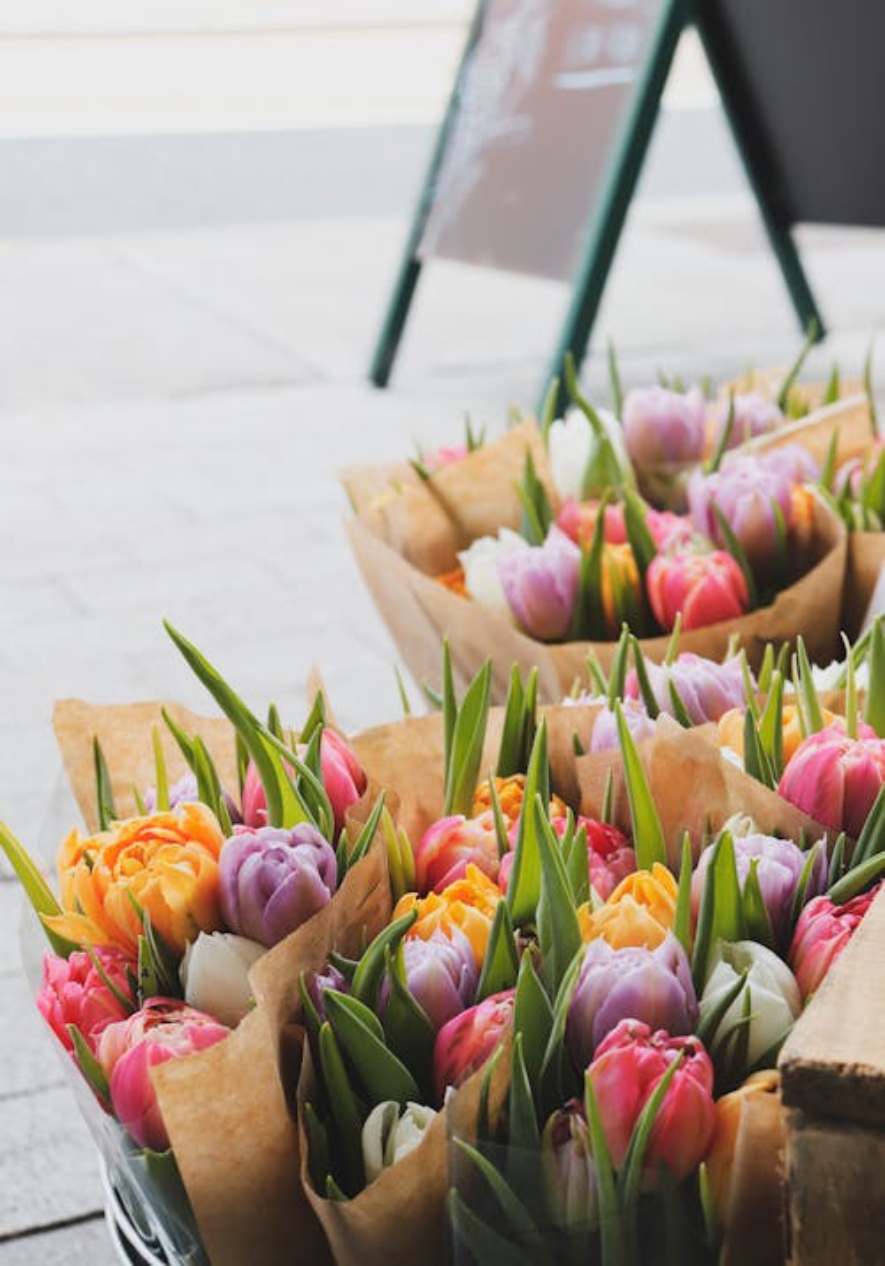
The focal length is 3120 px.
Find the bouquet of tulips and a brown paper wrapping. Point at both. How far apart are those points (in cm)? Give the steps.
Bouquet of tulips: pixel (597, 548), depth ≈ 178.9 cm
Brown paper wrapping: pixel (485, 633), depth ≈ 180.5 cm
Difference in the image plane ≈ 8.0 cm
Depth difference = 180.5 - 178.9 = 1.6 cm
Straight-line distance = √(difference in the image plane² + depth difference²) = √(8.0² + 1.6²) = 8.2 cm
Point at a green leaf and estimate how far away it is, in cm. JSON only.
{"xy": [530, 838], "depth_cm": 133.3}
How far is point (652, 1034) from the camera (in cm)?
126.7
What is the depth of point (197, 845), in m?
1.395
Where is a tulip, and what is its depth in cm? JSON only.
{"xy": [142, 880], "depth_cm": 137.9}
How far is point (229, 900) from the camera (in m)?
1.375
